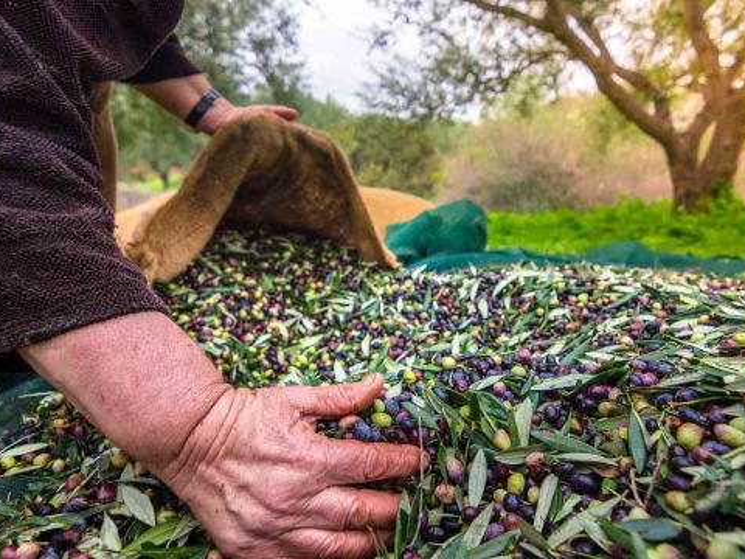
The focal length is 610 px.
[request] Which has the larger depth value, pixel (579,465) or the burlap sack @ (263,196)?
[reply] the burlap sack @ (263,196)
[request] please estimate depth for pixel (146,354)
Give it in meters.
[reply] 0.558 m
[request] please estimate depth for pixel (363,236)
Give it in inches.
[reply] 49.7 in
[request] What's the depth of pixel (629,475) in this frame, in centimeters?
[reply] 55.9 cm
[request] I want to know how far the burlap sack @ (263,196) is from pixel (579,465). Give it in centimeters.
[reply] 90.0 cm
